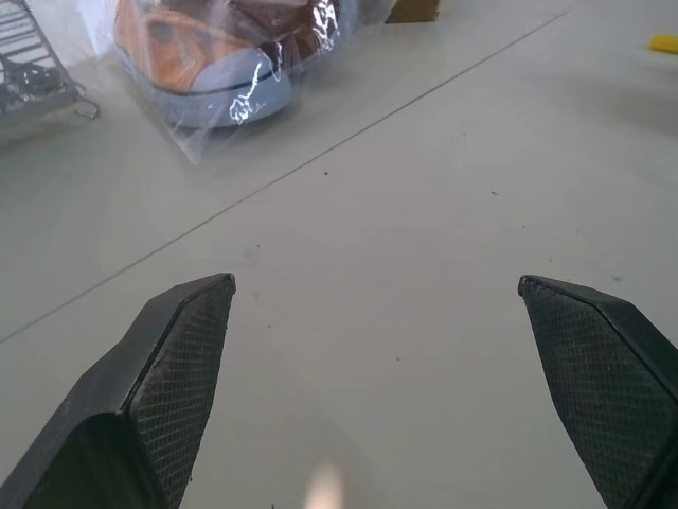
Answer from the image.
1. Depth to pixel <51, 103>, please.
44.0 centimetres
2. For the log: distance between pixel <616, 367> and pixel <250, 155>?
32.6 centimetres
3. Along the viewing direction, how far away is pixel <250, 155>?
35.4 centimetres
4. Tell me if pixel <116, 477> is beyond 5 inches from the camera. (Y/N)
N
